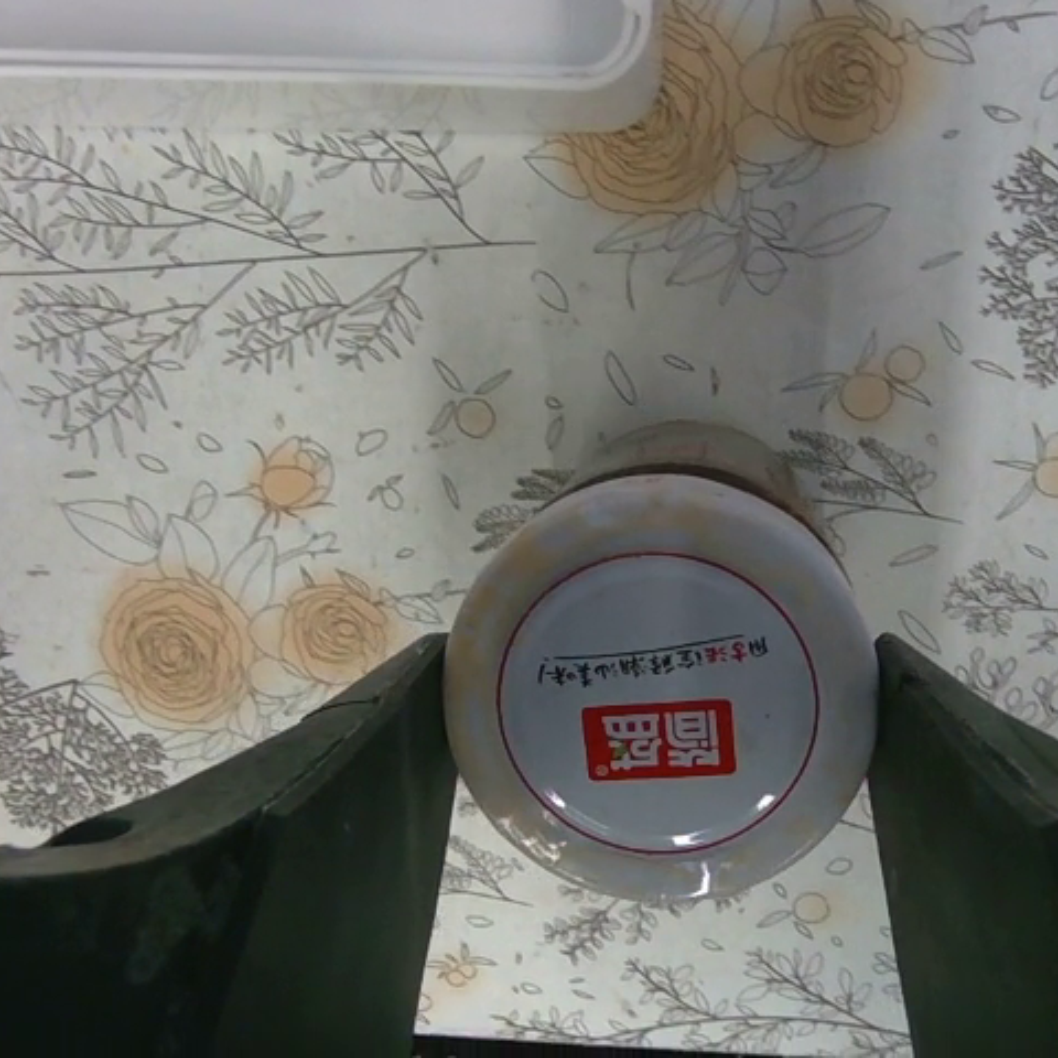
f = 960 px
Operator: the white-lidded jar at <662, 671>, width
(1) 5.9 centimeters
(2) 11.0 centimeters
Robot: (1)
